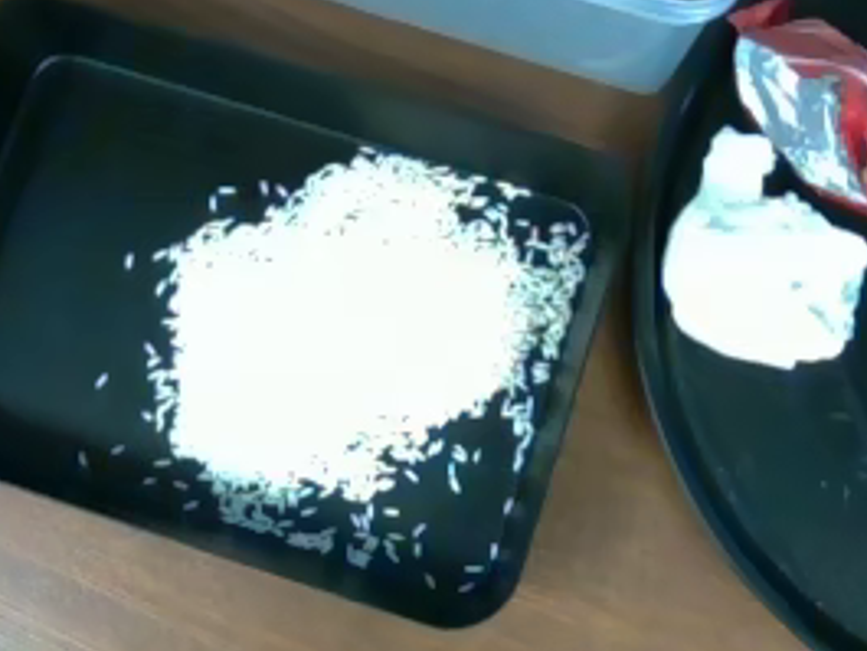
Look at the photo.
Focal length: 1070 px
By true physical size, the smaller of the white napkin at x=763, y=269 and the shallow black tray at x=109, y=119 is the white napkin.
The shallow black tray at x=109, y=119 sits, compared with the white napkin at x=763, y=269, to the left in the photo.
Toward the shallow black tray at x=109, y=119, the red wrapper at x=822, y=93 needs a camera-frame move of 11.3 inches to the left, 0.0 inches down and 1.6 inches forward.
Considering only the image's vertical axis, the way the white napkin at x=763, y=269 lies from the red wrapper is down.
